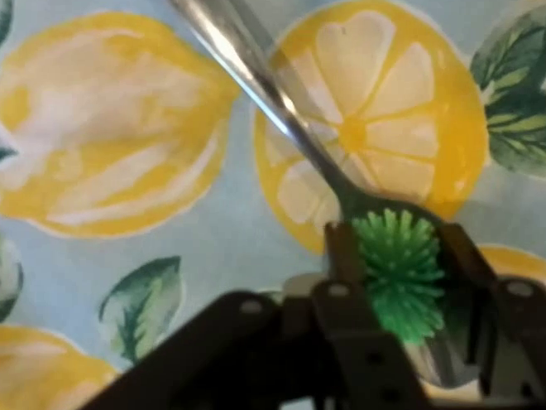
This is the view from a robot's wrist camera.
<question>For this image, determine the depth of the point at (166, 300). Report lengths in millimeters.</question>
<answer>Around 201 millimeters.</answer>
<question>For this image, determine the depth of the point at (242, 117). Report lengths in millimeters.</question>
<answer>Around 186 millimeters.</answer>
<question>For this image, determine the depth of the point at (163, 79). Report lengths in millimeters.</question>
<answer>Around 184 millimeters.</answer>
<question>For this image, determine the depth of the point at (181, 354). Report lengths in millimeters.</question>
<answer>Around 106 millimeters.</answer>
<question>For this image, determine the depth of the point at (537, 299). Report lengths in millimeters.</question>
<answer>Around 123 millimeters.</answer>
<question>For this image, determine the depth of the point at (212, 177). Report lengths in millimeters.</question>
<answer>Around 191 millimeters.</answer>
